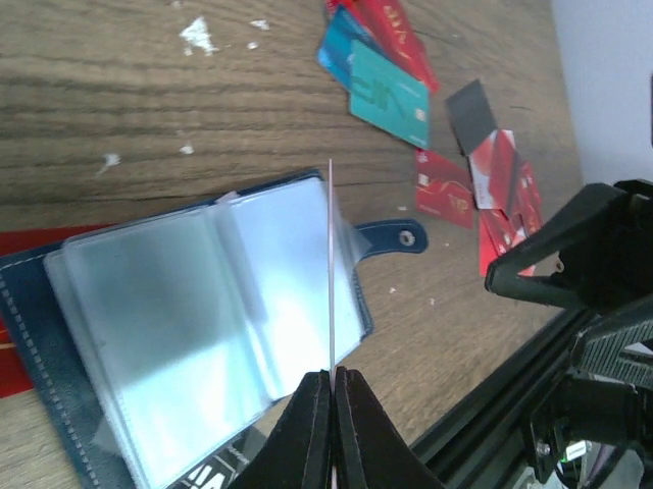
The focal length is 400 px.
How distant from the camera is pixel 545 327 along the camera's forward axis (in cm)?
44.9

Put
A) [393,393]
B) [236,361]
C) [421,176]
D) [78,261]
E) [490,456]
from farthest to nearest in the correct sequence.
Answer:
[490,456] > [421,176] > [393,393] > [236,361] > [78,261]

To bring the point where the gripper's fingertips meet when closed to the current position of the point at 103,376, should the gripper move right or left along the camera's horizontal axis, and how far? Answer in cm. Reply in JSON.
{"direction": "left", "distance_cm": 7.7}

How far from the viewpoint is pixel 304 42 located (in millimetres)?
239

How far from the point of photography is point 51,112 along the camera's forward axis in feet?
0.480

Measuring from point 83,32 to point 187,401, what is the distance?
152 mm

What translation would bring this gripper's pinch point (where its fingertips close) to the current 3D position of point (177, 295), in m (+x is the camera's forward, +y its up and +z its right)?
(0.060, 0.016, -0.060)

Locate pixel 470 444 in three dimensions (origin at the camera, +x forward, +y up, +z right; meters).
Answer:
(0.321, -0.159, 0.113)

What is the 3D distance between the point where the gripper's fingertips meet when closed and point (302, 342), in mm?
103

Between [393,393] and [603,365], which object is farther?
[393,393]

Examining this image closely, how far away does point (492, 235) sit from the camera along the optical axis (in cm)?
37.7

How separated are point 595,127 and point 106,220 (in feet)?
2.376

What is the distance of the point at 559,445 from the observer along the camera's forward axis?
39.8 cm

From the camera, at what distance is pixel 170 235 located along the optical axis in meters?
0.156

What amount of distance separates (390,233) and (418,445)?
0.153 meters

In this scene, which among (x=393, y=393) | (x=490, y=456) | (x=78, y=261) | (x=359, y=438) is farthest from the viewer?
(x=490, y=456)

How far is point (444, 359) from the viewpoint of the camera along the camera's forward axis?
304 mm

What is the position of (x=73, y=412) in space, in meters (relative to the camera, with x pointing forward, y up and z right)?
(0.136, -0.056, -0.088)

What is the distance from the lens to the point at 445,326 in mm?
310

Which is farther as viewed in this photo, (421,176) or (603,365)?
(421,176)

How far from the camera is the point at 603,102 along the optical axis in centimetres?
62.1

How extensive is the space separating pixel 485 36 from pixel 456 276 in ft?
0.898

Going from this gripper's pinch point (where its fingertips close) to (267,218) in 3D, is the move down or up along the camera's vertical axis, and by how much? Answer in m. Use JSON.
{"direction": "up", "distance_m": 0.049}

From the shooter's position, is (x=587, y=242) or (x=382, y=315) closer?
(x=587, y=242)

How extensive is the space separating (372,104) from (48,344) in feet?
0.751

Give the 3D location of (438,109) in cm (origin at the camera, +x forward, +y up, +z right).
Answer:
(33.8, 11.8, 9.1)

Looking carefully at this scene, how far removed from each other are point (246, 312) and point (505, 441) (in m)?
0.298
